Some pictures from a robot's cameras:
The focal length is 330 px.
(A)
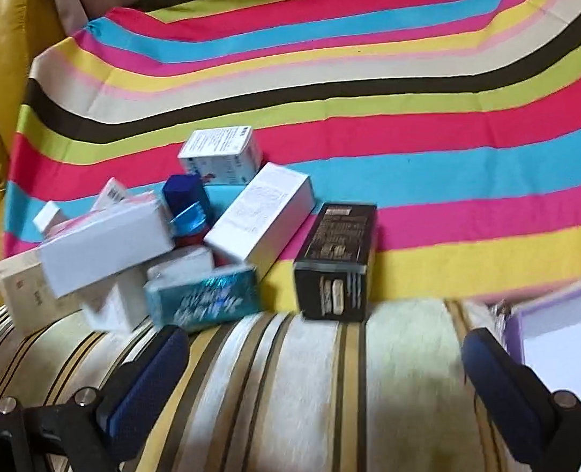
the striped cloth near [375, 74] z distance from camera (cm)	38.1
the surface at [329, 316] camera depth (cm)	17.1
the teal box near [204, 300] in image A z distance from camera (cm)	18.3
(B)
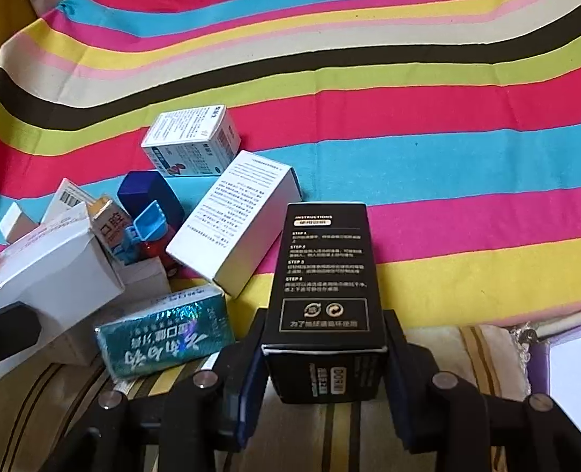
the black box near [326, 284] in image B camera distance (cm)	10.9
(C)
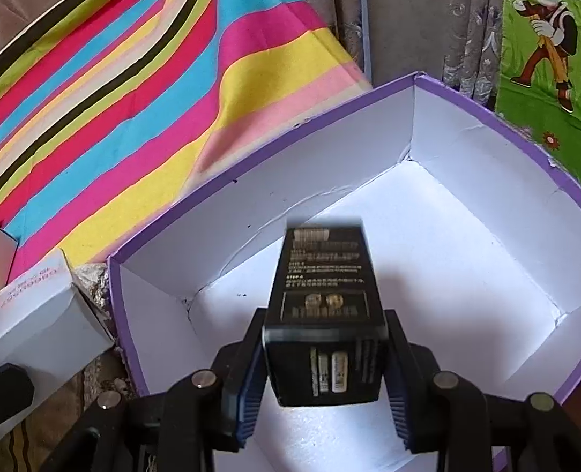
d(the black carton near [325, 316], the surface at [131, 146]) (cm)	26.9
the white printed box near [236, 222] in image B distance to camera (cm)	18.0
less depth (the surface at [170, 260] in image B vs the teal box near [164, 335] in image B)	teal box near [164, 335] in image B
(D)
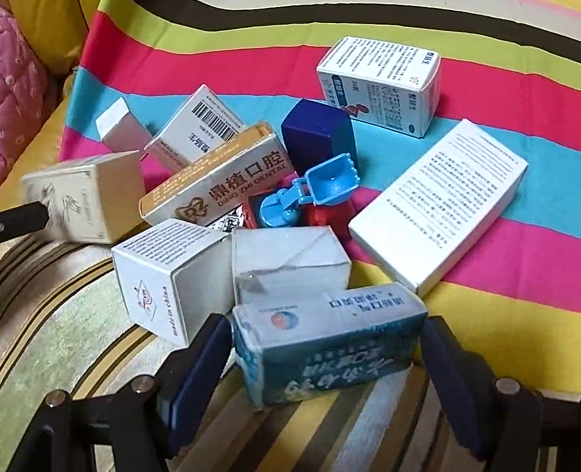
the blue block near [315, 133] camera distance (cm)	14.5
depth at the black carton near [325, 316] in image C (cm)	9.7
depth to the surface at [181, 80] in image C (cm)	29.7
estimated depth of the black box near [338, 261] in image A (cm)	15.9
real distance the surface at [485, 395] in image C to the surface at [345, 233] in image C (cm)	8.2
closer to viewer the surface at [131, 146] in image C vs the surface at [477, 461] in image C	surface at [477, 461] in image C
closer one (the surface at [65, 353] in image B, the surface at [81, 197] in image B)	surface at [65, 353] in image B
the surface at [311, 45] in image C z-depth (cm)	24.6
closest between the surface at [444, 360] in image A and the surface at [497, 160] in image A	surface at [444, 360] in image A
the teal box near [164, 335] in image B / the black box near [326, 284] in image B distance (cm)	8.4
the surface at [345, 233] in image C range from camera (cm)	13.2
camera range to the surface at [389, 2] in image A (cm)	46.9
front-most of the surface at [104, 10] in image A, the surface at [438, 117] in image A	surface at [438, 117] in image A
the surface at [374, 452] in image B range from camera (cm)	9.4
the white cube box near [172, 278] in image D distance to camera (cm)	11.3
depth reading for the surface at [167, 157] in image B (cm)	24.0
